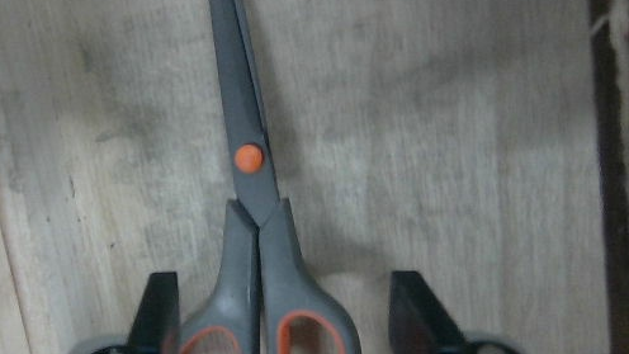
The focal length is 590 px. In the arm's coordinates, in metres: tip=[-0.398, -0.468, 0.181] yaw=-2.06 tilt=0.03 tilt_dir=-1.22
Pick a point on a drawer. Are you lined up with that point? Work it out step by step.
Drawer: pixel (460, 76)
Going straight down, the gripper lands at: (276, 235)
Error right in the picture ~ 0.066 m
Error up in the picture ~ 0.054 m
Picture right, in the arm's axes = (cos(yaw), sin(yaw)) = (cos(-2.06), sin(-2.06)) = (-0.470, -0.883)
Picture up, in the arm's axes = (-sin(yaw), cos(yaw)) = (0.883, -0.470)
Move = error right * picture right + error up * picture up = 0.066 * (-0.470, -0.883) + 0.054 * (0.883, -0.470) = (0.017, -0.084) m
New position = tip + move = (-0.398, -0.468) + (0.017, -0.084) = (-0.381, -0.552) m
Length of the move = sqrt(0.017**2 + (-0.084)**2) = 0.086 m
Lined up (within 0.02 m)? 0.086 >= 0.02, so no
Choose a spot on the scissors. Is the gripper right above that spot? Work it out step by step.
Scissors: pixel (247, 159)
Going straight down, the gripper lands at: (276, 235)
Error right in the picture ~ -0.010 m
Error up in the picture ~ 0.027 m
Picture right, in the arm's axes = (cos(yaw), sin(yaw)) = (cos(-2.06), sin(-2.06)) = (-0.470, -0.883)
Picture up, in the arm's axes = (-sin(yaw), cos(yaw)) = (0.883, -0.470)
Move = error right * picture right + error up * picture up = -0.010 * (-0.470, -0.883) + 0.027 * (0.883, -0.470) = (0.029, -0.004) m
New position = tip + move = (-0.398, -0.468) + (0.029, -0.004) = (-0.369, -0.472) m
Length of the move = sqrt(0.029**2 + (-0.004)**2) = 0.029 m
Lined up (within 0.02 m)? 0.029 >= 0.02, so no
